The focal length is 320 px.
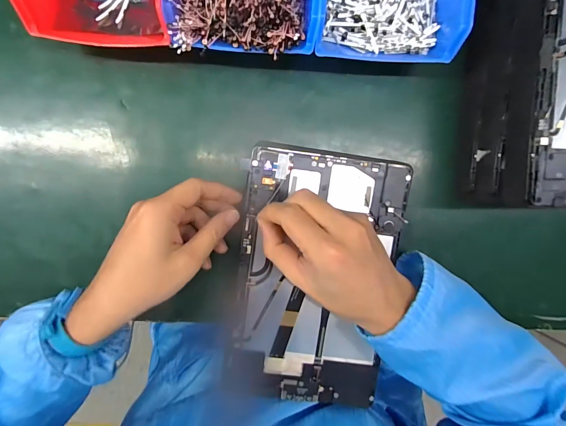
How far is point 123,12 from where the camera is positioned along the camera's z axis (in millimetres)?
278

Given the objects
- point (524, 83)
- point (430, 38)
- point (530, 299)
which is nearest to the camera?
point (524, 83)

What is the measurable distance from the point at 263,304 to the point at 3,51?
0.347m

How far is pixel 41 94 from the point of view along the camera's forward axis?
0.976 feet

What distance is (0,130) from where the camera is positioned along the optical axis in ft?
0.976

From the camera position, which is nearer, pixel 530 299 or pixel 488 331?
pixel 488 331

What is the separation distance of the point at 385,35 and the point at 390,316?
24.4 centimetres

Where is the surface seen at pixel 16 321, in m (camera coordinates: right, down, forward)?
(-0.229, 0.093, 0.268)

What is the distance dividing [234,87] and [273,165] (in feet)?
0.300

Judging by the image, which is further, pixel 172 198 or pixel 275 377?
pixel 275 377

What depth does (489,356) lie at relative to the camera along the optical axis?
28.5 centimetres

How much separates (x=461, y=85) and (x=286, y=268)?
0.254 metres

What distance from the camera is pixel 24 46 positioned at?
292 mm

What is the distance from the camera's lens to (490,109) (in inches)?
11.44

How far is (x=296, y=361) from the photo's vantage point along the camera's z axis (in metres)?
0.321

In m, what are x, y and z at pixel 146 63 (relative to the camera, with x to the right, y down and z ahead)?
(-0.134, -0.146, 0.304)

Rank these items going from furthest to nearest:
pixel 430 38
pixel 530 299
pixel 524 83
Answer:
1. pixel 530 299
2. pixel 430 38
3. pixel 524 83

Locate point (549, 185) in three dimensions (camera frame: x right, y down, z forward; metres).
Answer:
(0.206, -0.021, 0.254)

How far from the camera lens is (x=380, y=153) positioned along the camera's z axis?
0.326 m

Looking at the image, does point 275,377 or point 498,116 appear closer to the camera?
point 498,116

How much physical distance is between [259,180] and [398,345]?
0.183 meters

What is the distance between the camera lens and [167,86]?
31.0cm

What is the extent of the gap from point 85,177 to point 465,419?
449mm
